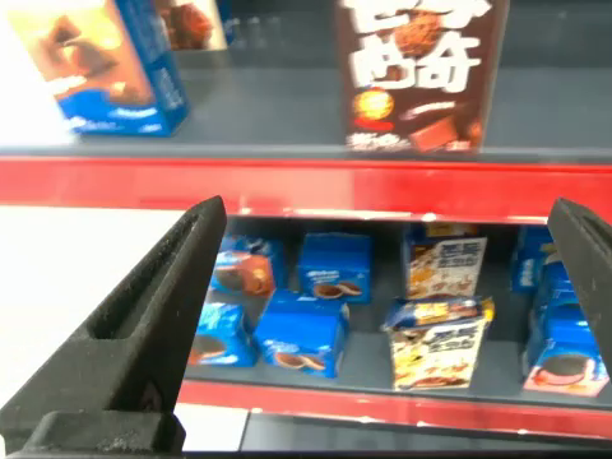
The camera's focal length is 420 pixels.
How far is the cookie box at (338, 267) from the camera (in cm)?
60.4
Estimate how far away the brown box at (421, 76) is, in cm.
24.2
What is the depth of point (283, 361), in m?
0.573
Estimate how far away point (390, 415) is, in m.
0.569
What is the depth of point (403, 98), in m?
0.253
